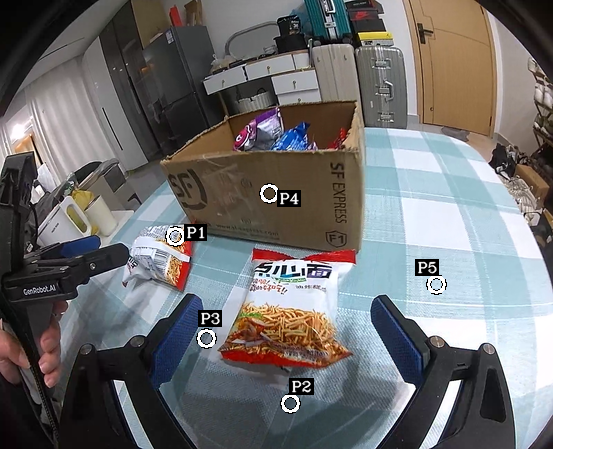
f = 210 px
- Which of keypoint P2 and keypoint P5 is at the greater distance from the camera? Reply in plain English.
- Keypoint P5 is further.
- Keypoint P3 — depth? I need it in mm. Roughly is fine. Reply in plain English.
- Around 171 mm.
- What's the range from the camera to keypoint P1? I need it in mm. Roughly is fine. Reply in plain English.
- 229 mm from the camera.
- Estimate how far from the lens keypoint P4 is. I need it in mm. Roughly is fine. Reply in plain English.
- 175 mm.
